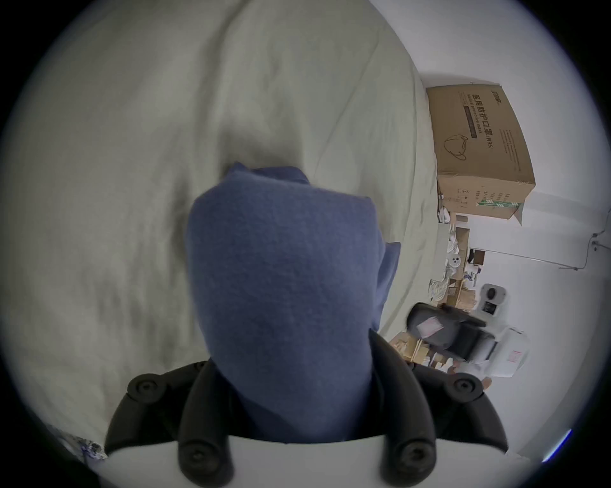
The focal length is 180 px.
[request] Tell me the distance from the camera to the surface at column 385, row 196.
[reply] 221 millimeters
[request] Guess how far the surface at column 196, row 338 is from the lens.
[reply] 86 millimeters
[request] distance camera the surface at column 176, row 201
[reply] 72 millimeters
[request] How far is the surface at column 385, row 196 away from the surface at column 404, row 103?
[reply] 277 millimeters
[request] distance between the surface at column 196, row 338 and the surface at column 192, row 321?
[reply] 12 millimeters
[request] Along the optical axis, what's the offset from the surface at column 247, row 104 to the surface at column 391, row 302?
[reply] 230 millimeters
[request] What's the z-distance of the surface at column 404, row 103 from the camera?
[reply] 279 millimeters
